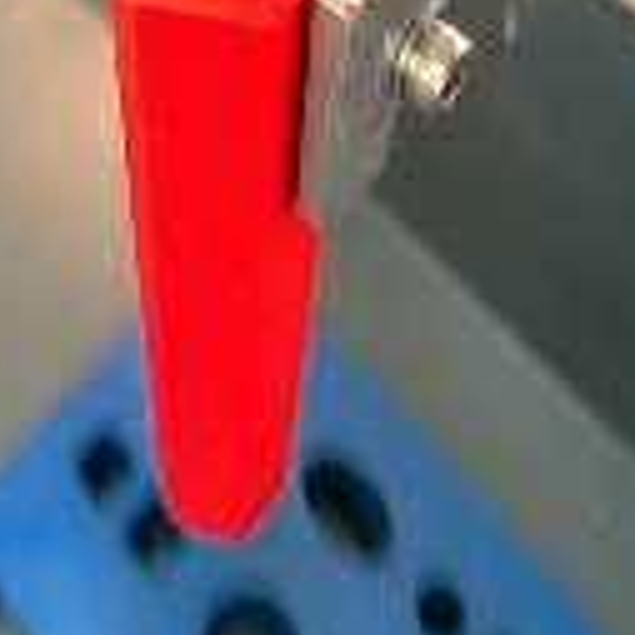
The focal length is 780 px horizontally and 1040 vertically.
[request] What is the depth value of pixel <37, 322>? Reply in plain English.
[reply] From the lens, pixel <37, 322> is about 42 centimeters away.
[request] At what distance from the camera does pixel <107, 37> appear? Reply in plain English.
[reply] The camera sees pixel <107, 37> at a depth of 50 centimeters.
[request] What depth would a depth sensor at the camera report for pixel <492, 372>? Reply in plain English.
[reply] The image puts pixel <492, 372> at a depth of 45 centimeters.
